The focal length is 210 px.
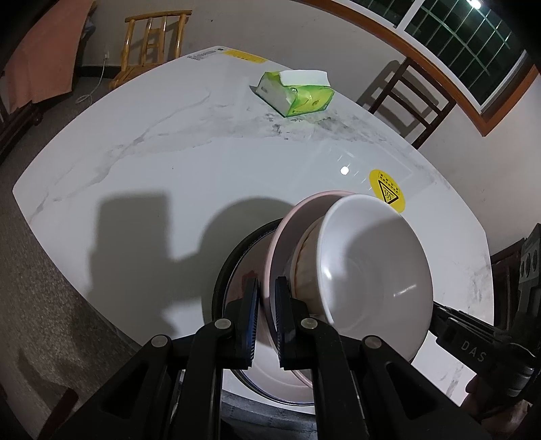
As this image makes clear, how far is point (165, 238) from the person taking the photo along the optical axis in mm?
198

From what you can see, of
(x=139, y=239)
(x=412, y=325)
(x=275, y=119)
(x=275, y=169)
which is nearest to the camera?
(x=412, y=325)

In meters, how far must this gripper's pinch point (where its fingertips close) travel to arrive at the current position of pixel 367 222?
0.086

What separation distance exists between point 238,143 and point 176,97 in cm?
17.4

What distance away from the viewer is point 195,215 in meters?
0.219

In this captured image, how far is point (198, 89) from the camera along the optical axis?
0.324 metres

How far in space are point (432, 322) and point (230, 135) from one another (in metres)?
0.330

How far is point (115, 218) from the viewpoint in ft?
0.615

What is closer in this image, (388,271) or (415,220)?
(388,271)

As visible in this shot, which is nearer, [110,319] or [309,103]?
[110,319]

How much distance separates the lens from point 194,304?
7.11 inches

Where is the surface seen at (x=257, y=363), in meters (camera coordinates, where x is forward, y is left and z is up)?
(0.149, 0.010, -0.112)

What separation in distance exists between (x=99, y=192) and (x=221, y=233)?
0.170 metres

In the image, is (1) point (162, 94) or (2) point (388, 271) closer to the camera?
(2) point (388, 271)

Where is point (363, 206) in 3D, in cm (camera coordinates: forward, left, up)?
(13.3, -6.5, 1.6)

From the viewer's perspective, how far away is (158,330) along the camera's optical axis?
0.520 feet

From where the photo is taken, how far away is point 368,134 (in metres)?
0.424

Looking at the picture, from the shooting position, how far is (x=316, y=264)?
9.3cm

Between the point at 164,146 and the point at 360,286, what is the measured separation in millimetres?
290

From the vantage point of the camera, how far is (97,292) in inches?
5.92

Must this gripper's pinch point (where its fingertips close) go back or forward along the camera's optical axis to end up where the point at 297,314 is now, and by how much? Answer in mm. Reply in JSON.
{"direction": "back", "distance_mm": 48}

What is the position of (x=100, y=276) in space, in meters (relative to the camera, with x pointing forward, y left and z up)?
(0.158, 0.174, -0.048)

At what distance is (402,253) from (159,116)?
374 millimetres

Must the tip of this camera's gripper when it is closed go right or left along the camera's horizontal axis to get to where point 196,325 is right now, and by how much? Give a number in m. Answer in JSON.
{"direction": "left", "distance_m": 0.068}

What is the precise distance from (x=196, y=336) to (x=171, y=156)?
0.803 feet

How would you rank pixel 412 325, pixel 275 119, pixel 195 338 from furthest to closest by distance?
1. pixel 275 119
2. pixel 412 325
3. pixel 195 338

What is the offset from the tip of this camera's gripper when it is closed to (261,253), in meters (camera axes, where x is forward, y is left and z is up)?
(0.051, 0.006, 0.014)
